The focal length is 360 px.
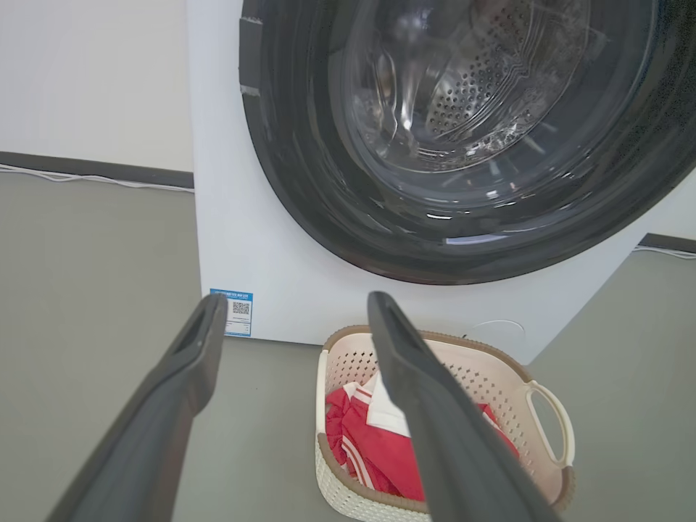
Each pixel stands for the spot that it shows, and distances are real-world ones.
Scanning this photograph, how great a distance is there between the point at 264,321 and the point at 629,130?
527 mm

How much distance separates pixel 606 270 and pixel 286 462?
0.536 m

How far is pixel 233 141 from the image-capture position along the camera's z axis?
375 mm

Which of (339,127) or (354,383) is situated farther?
(354,383)

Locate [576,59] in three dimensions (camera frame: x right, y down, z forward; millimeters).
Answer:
(239, -211, 384)

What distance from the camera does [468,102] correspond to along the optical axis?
16.25 inches

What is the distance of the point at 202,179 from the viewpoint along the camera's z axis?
40.2cm

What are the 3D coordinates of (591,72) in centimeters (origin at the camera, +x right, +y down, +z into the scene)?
(25.5, -19.8, 38.6)

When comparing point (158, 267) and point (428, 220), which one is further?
point (158, 267)

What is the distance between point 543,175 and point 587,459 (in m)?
0.470

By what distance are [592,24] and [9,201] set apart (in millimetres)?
1157

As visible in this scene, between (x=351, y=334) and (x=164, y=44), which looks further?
(x=164, y=44)

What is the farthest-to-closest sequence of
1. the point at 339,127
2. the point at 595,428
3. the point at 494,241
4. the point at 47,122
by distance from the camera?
the point at 47,122, the point at 595,428, the point at 494,241, the point at 339,127

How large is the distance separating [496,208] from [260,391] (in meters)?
0.432

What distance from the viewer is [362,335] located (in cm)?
51.7

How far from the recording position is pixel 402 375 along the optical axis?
0.250 feet

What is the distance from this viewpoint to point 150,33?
68.8 cm

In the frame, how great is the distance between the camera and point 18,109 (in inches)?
29.60

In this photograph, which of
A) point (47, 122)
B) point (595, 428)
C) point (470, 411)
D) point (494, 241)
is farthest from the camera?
point (47, 122)

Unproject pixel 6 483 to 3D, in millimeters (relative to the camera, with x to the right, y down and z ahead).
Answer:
(-430, 286, 383)

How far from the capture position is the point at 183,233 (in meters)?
0.801

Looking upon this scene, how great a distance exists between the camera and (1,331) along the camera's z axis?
0.526 metres

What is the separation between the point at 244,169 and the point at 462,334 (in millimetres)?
453
